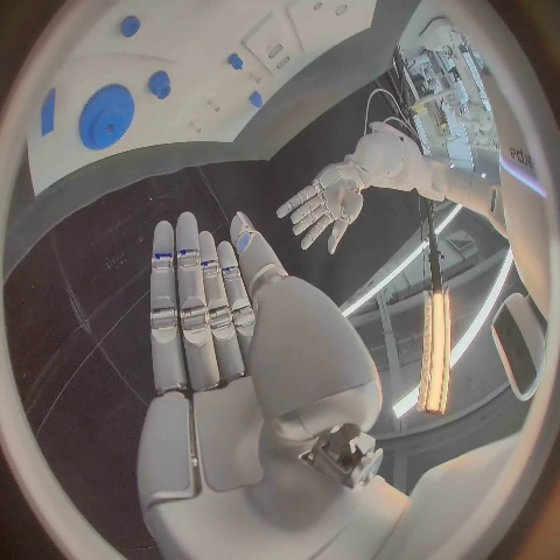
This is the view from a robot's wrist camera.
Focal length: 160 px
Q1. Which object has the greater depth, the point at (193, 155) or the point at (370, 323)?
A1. The point at (370, 323) is more distant.

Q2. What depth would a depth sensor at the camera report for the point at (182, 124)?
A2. Around 13.3 cm.

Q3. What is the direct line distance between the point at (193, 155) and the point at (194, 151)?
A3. Straight line: 1.0 cm.

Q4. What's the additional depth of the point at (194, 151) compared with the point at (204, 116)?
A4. 5.2 cm more distance.

